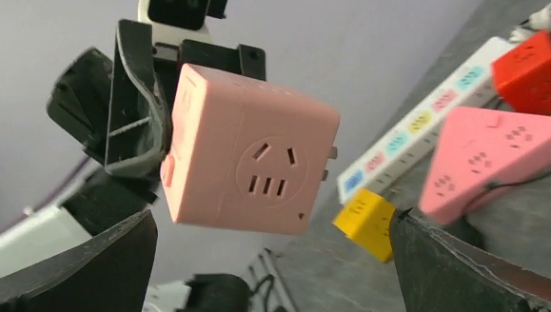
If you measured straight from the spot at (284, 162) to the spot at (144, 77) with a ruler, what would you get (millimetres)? approx 120 mm
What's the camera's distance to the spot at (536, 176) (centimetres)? 37.1 cm, roughly.
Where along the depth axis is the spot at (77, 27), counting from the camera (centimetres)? The depth is 69.0 cm.
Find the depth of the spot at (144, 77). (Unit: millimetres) Approximately 239 mm.
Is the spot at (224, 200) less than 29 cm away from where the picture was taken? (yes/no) yes
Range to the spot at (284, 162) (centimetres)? 16.3 cm or so.
